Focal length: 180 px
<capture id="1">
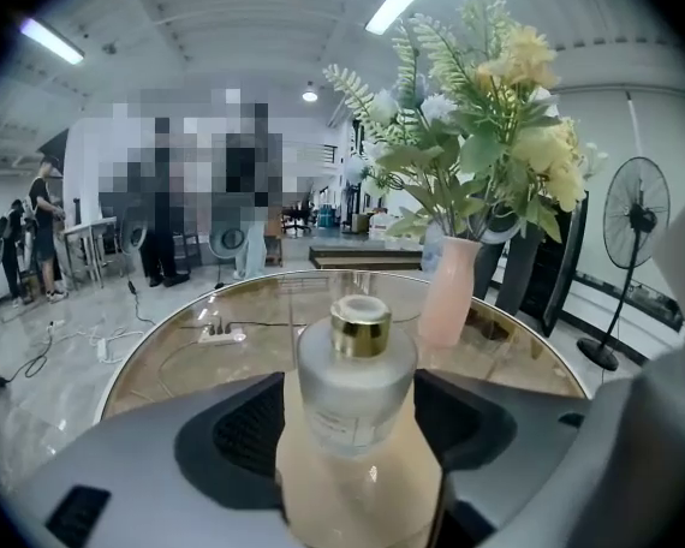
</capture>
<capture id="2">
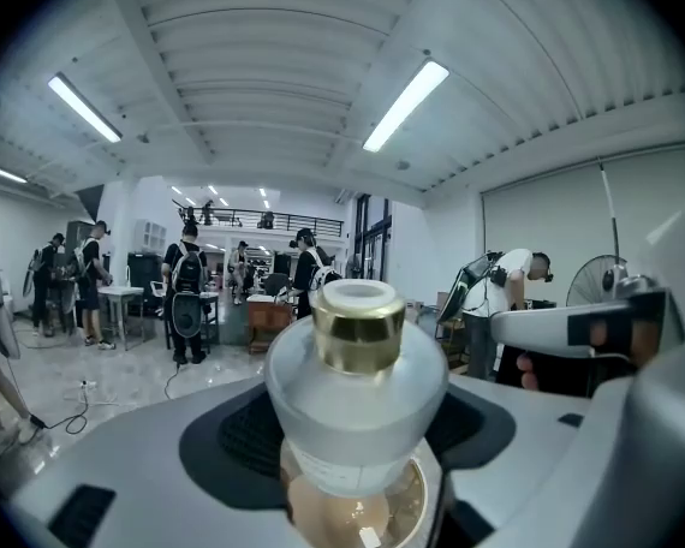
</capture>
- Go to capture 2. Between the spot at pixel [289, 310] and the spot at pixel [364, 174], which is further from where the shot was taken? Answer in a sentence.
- Checking the spot at pixel [364, 174] against the spot at pixel [289, 310], the farther from the camera turns out to be the spot at pixel [364, 174].
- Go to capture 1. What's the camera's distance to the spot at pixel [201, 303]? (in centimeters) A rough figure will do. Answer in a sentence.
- The distance between the lens and the spot at pixel [201, 303] is 27 cm.
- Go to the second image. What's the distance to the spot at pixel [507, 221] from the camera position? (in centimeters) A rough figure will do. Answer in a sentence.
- The image puts the spot at pixel [507, 221] at a depth of 191 cm.
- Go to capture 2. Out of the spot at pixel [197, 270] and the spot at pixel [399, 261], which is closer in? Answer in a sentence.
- Between the spot at pixel [399, 261] and the spot at pixel [197, 270], the nearer to the camera turns out to be the spot at pixel [197, 270].
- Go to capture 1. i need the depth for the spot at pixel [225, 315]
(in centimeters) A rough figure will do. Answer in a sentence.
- The spot at pixel [225, 315] is at a depth of 30 cm.
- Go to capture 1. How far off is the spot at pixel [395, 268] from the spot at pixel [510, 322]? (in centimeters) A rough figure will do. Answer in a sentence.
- As the crow flies, the spot at pixel [510, 322] to the spot at pixel [395, 268] is 207 cm.
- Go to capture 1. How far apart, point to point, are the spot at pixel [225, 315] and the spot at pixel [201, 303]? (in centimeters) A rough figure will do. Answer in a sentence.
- The direct distance between the spot at pixel [225, 315] and the spot at pixel [201, 303] works out to 5 cm.
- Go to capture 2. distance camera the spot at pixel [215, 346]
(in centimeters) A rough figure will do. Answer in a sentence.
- The depth of the spot at pixel [215, 346] is 214 cm.
